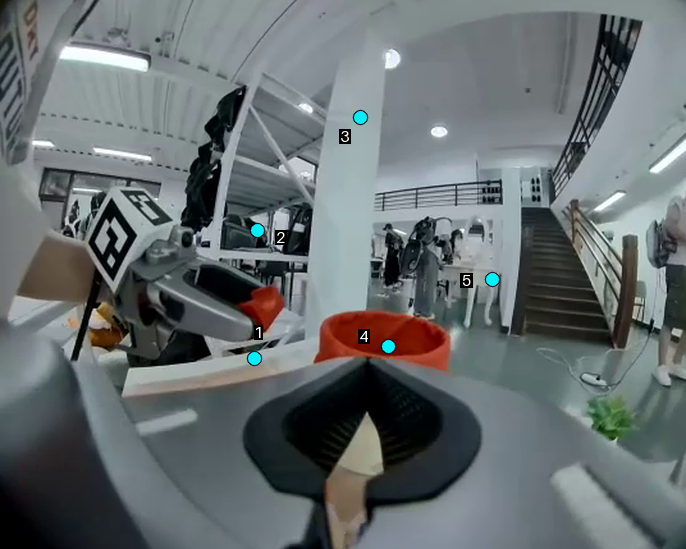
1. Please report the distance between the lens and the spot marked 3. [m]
0.846 metres
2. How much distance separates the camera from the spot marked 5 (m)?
2.071 metres
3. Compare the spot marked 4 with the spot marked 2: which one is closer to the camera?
the spot marked 4
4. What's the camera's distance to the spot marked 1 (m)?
0.474 metres
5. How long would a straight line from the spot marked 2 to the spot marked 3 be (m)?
1.043 metres
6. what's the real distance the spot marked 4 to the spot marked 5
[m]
2.534 metres
